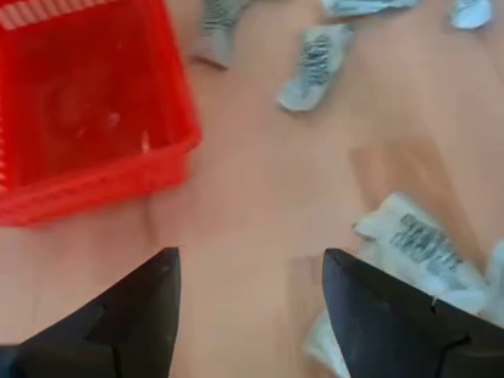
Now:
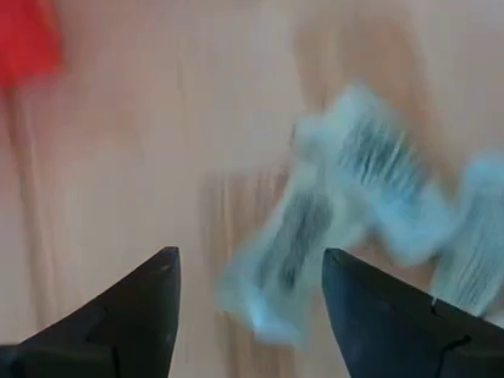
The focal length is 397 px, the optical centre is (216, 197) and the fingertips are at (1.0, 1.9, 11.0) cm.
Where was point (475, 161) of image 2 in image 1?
[499, 244]
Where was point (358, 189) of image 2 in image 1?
[408, 263]
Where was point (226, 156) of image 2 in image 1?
[303, 244]
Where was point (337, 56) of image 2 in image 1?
[383, 172]
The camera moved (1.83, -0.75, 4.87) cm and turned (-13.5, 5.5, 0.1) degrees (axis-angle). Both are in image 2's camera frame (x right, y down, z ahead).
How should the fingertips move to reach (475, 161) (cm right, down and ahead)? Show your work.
In image 1: (499, 244)
Lens distortion: small
With the camera's turn undone = (499, 244) rotated by (13.5, -5.5, -0.1) degrees = (445, 150)
Parallax in x = 445 - 475 = -30 px
Pixels from centre = 445 - 216 = 229 px
Depth = (focal length × move right - pixels from centre × move ahead) / parallax = (397 × 1.83 - 229 × 4.87) / (-30) = (726.51 - 1115.23) / (-30) = -388.72 / (-30) = 13.0 cm
Right of the camera = (x - centre x) × depth / focal length = (475 - 216) × 13.0 / 397 = 8.5 cm
Down from the camera = (y - centre y) × depth / focal length = (161 - 197) × 13.0 / 397 = -1.2 cm
Offset = (right, down, depth) - fingertips = (8.5, -1.2, 13.0) - (1.0, 1.9, 11.0) = (7.5, -3.1, 2.0) cm
Between the fingers? no
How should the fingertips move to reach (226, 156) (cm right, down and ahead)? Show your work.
In image 1: (303, 244)
Lens distortion: small
With the camera's turn undone = (303, 244) rotated by (13.5, -5.5, -0.1) degrees = (264, 150)
Parallax in x = 264 - 226 = 38 px
Pixels from centre = 264 - 216 = 48 px
Depth = (focal length × move right - pixels from centre × move ahead) / parallax = (397 × 1.83 - 48 × 4.87) / 38 = (726.51 - 233.76) / 38 = 492.75 / 38 = 13.0 cm
Right of the camera = (x - centre x) × depth / focal length = (226 - 216) × 13.0 / 397 = 0.3 cm
Down from the camera = (y - centre y) × depth / focal length = (156 - 197) × 13.0 / 397 = -1.3 cm
Offset = (right, down, depth) - fingertips = (0.3, -1.3, 13.0) - (1.0, 1.9, 11.0) = (-0.7, -3.2, 2.0) cm
Between the fingers? no
